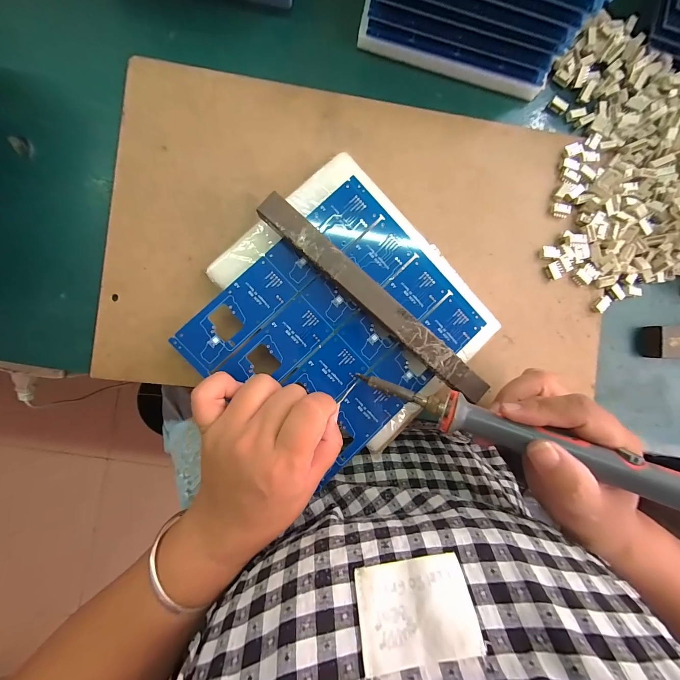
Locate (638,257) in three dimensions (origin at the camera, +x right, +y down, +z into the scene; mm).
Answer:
(281, -77, 279)

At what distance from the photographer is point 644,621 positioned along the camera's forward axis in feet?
0.493

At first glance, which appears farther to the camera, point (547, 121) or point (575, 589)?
point (547, 121)

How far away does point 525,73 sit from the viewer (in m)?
0.261

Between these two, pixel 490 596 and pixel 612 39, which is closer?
pixel 490 596

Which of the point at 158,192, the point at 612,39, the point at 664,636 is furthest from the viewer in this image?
the point at 612,39

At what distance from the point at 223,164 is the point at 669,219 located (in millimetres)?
392

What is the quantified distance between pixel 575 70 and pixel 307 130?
0.252 m

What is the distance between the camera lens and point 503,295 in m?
0.273

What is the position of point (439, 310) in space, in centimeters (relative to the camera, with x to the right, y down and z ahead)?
(8.2, -2.5, 24.5)

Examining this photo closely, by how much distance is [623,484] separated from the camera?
6.38 inches

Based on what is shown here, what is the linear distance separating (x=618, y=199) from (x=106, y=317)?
45.3 cm

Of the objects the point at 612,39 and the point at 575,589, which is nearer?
the point at 575,589

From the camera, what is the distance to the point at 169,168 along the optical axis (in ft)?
0.803

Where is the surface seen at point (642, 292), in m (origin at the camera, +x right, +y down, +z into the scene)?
(0.287, -0.045, 0.282)

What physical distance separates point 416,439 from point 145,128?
0.363 meters

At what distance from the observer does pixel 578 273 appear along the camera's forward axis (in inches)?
10.84

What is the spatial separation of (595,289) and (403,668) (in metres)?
0.323

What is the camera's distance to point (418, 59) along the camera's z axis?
0.262m

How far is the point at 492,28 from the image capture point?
241 mm

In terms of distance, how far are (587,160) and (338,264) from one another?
26.0 centimetres

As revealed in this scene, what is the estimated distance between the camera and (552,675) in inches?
5.23

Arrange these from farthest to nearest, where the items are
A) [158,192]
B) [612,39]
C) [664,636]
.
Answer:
[612,39], [158,192], [664,636]
